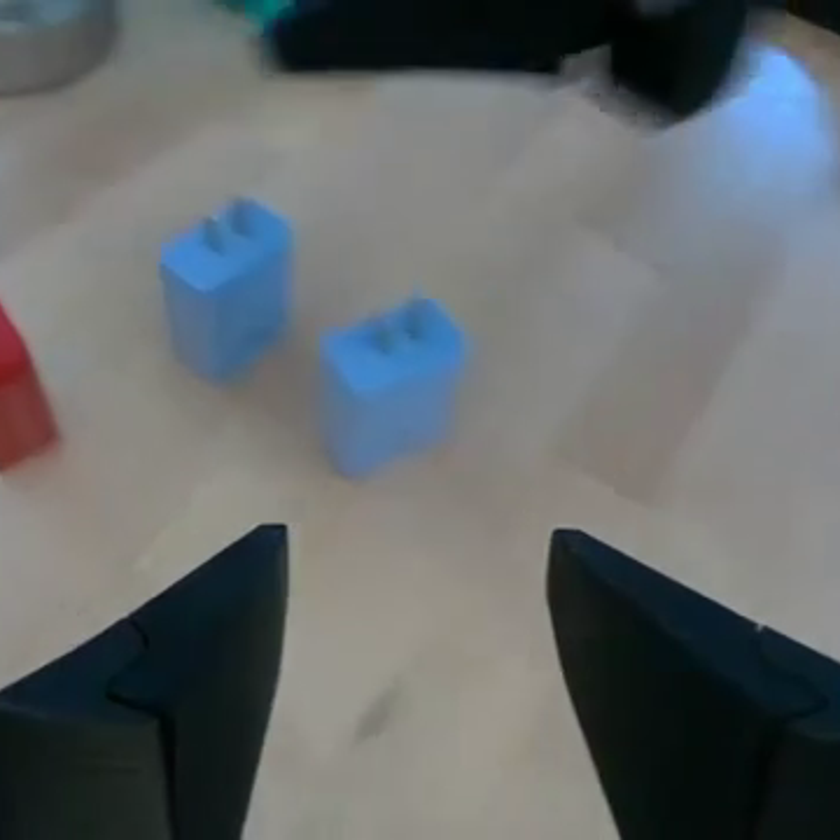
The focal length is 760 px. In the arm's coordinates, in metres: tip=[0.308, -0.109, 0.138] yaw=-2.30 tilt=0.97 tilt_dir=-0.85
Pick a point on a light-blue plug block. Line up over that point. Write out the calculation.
Light-blue plug block: at (227, 264)
Spot straight below the gripper: (304, 764)
Gap right in the image ≈ -0.038 m
Gap up in the image ≈ 0.152 m
Image right, in the arm's axes = (cos(yaw), sin(yaw)) = (cos(-2.30), sin(-2.30)) = (-0.666, -0.746)
Image up, in the arm's axes = (-sin(yaw), cos(yaw)) = (0.746, -0.666)
Move = gap right · image right + gap up · image up = -0.038 · (-0.666, -0.746) + 0.152 · (0.746, -0.666) = (0.139, -0.073) m
New position = tip + move = (0.308, -0.109) + (0.139, -0.073) = (0.447, -0.182) m
Length of the move = √(0.139² + (-0.073)²) = 0.157 m
Lined up already (within 0.02 m)? 0.157 ≥ 0.02, so no
